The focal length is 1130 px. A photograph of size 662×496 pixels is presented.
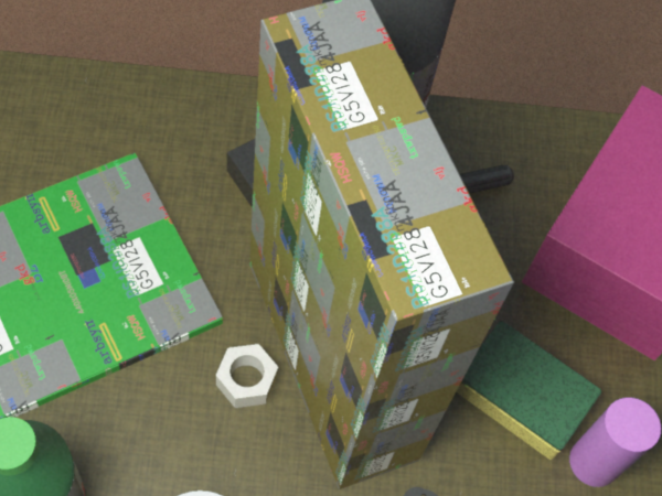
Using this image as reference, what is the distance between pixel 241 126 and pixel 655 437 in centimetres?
40.4

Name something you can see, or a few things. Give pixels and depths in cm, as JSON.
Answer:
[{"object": "sponge", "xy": [527, 390], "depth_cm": 80.7}, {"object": "box", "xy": [364, 238], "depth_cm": 54.7}, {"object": "bottle", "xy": [25, 467], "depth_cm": 63.2}, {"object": "nut", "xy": [249, 358], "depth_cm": 81.6}]

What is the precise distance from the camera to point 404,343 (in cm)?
56.2

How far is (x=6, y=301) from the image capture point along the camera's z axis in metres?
0.82

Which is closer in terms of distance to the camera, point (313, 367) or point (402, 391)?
point (402, 391)

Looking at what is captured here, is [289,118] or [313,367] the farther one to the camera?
[313,367]

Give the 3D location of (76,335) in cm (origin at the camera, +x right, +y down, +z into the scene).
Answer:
(-18.5, 6.4, 81.5)

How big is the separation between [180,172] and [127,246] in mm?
82

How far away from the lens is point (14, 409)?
0.79 metres

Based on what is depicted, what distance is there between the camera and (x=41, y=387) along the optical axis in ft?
2.61

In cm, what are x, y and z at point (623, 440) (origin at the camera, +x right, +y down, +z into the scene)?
(18.9, 12.4, 73.6)

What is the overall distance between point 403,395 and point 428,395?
2.6 cm

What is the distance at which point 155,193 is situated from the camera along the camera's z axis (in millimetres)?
874

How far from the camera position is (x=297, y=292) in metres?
0.72

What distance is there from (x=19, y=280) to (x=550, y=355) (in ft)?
1.29

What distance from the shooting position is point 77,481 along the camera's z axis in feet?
2.30

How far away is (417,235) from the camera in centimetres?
55.0
